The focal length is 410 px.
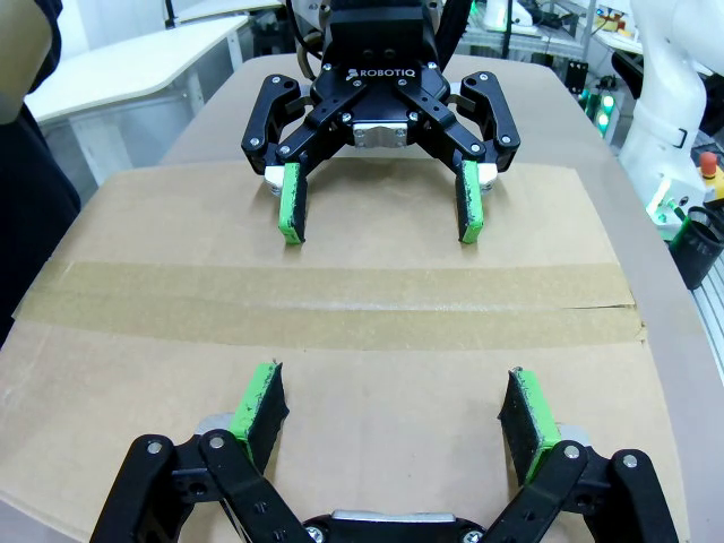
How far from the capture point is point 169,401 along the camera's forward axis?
0.151 meters

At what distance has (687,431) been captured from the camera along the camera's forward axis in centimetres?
22.0

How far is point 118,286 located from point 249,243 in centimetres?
8.0

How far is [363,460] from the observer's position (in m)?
0.139

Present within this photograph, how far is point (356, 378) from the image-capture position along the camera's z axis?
16.3cm

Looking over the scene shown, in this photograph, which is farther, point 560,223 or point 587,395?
point 560,223

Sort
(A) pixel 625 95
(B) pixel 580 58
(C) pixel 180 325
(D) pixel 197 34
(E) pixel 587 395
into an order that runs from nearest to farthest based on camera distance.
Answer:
(E) pixel 587 395 < (C) pixel 180 325 < (D) pixel 197 34 < (B) pixel 580 58 < (A) pixel 625 95

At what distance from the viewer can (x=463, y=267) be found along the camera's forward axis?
0.653 feet

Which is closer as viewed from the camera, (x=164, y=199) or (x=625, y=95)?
(x=164, y=199)

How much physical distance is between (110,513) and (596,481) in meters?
0.115

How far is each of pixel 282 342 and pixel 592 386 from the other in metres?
0.136

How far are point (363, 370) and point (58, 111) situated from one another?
3.324 feet

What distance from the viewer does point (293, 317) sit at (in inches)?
7.25

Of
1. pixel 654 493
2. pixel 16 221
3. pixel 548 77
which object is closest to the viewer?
pixel 654 493

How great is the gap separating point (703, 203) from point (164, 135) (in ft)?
6.703

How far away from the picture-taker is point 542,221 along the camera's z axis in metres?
0.216

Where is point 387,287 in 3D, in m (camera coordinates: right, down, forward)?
(0.012, 0.005, 0.193)

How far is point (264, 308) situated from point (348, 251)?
0.167 feet

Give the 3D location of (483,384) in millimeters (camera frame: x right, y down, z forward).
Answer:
(49, 43, 157)

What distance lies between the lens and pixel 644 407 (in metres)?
0.140

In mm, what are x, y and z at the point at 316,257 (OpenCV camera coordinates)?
(-24, -10, 209)

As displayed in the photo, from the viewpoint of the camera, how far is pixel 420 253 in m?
0.207

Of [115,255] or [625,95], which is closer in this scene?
[115,255]
